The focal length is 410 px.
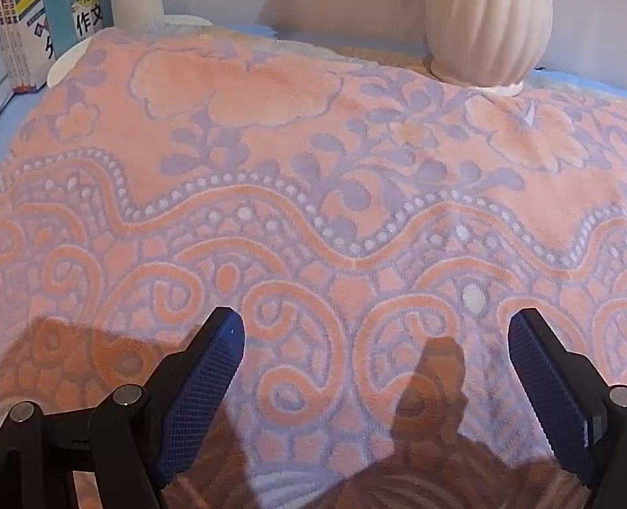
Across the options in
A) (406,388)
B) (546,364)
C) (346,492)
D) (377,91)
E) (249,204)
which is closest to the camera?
(546,364)

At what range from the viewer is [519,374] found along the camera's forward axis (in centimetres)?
10.3

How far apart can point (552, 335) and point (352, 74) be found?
0.715 feet

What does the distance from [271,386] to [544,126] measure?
22.5 cm

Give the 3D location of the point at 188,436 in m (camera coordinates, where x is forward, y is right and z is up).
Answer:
(0.082, -0.029, -0.041)

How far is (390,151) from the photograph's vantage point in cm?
20.6

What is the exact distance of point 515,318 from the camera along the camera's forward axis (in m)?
0.107

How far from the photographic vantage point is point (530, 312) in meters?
0.103

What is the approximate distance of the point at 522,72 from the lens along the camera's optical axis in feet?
0.760

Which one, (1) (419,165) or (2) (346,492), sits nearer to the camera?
(2) (346,492)

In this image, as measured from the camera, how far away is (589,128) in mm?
225

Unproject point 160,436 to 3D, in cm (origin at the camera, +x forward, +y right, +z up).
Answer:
(7.1, -3.1, -3.6)

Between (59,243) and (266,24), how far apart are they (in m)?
0.288

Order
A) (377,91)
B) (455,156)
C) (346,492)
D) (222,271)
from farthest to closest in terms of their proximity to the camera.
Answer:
1. (377,91)
2. (455,156)
3. (222,271)
4. (346,492)

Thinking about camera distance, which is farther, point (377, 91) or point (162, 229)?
point (377, 91)

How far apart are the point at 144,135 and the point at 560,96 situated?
0.957ft

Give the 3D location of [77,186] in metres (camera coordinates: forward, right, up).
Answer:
(0.179, -0.120, 0.030)

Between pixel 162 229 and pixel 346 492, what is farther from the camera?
pixel 162 229

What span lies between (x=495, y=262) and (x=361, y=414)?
3.44 inches

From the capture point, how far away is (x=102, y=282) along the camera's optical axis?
0.151 meters

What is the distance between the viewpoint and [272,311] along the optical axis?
0.490 ft

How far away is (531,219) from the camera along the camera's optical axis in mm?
177

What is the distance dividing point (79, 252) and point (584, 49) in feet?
1.392
